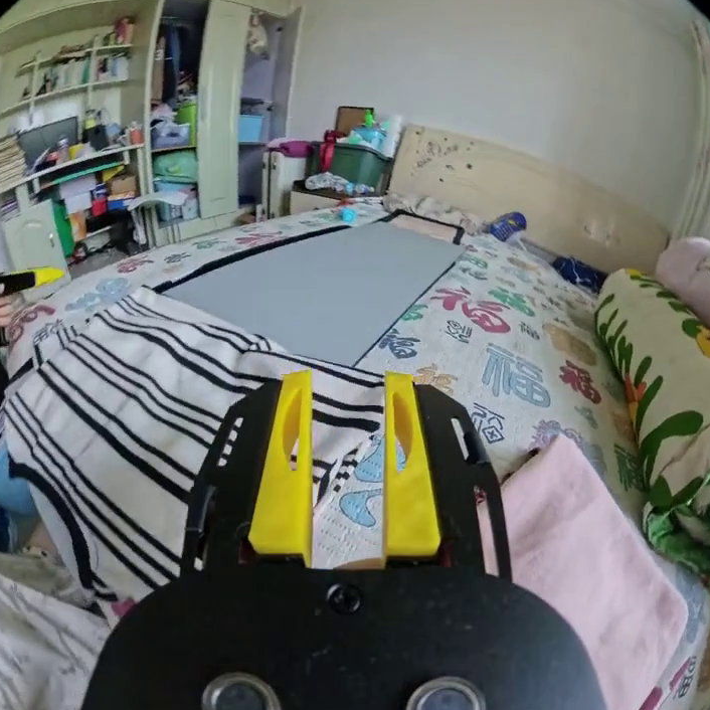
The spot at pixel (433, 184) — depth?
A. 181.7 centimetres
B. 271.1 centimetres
A.

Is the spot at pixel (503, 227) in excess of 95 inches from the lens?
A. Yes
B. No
B.

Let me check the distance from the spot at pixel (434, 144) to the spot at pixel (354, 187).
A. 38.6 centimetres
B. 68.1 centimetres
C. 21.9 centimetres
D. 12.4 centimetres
B.

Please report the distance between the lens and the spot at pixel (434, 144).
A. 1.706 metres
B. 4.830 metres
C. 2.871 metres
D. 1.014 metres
A.

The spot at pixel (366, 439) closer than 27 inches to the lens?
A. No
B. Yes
B.

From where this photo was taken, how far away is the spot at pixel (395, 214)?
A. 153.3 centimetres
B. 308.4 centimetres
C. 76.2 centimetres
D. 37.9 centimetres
A.

